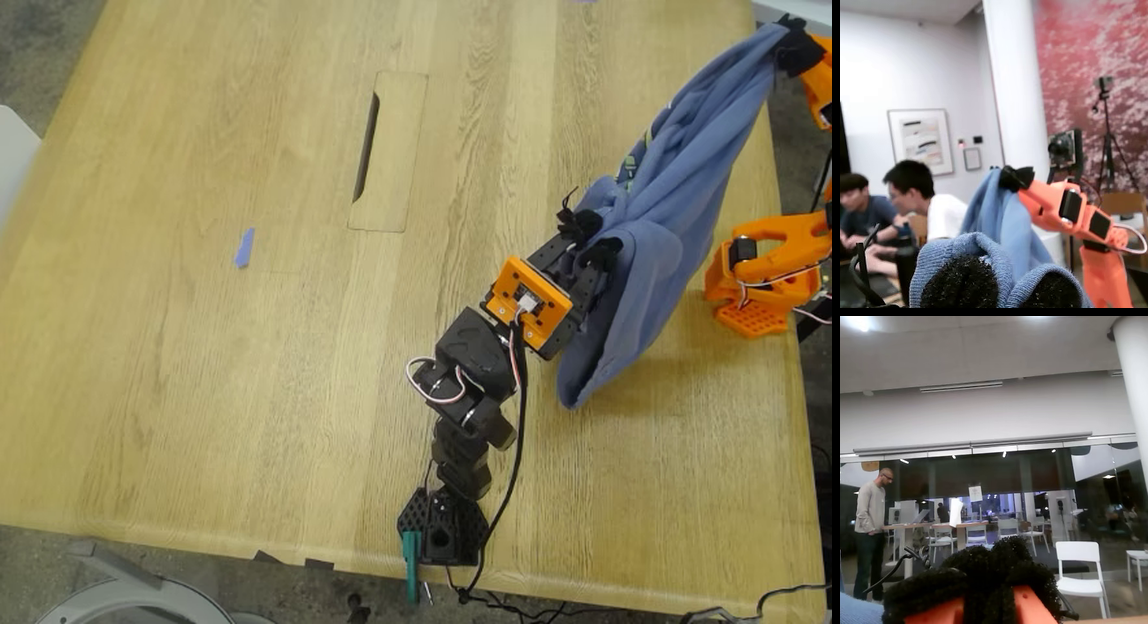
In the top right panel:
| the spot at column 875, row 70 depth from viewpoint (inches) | 115.6 |
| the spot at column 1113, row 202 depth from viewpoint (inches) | 64.8 |
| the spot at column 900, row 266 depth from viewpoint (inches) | 34.3 |
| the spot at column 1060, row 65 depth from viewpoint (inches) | 93.2 |
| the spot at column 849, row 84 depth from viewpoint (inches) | 111.3 |
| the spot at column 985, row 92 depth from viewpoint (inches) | 137.1 |
